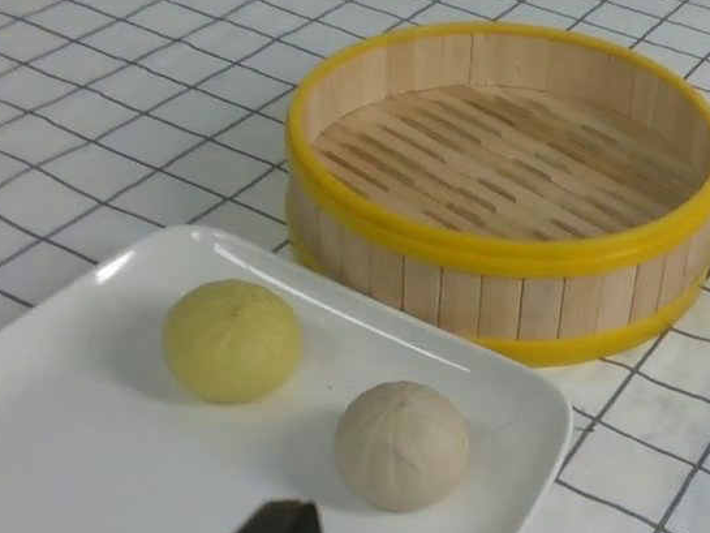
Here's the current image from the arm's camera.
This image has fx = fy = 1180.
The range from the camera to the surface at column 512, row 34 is sixty-eight centimetres.
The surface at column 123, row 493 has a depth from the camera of forty-seven centimetres.
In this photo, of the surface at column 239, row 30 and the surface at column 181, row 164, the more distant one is the surface at column 239, row 30.
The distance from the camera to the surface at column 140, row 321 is fifty-five centimetres.
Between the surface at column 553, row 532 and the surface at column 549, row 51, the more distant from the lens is the surface at column 549, row 51.
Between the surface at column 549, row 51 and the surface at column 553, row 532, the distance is thirty-two centimetres.
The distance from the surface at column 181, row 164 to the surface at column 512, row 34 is twenty centimetres.
